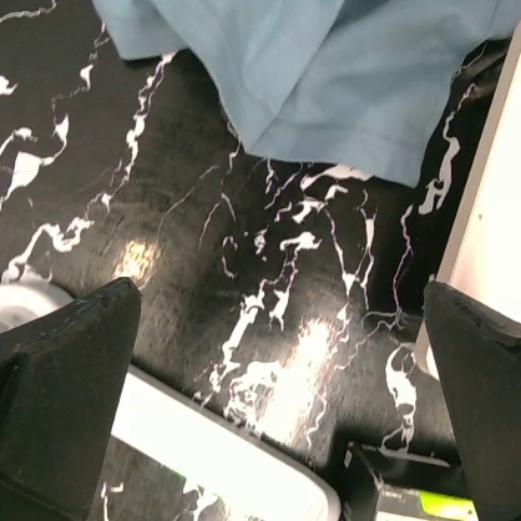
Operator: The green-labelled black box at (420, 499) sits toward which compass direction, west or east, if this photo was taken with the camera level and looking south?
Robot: west
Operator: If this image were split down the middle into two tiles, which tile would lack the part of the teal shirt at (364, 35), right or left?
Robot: left
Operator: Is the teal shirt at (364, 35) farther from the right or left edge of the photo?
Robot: left
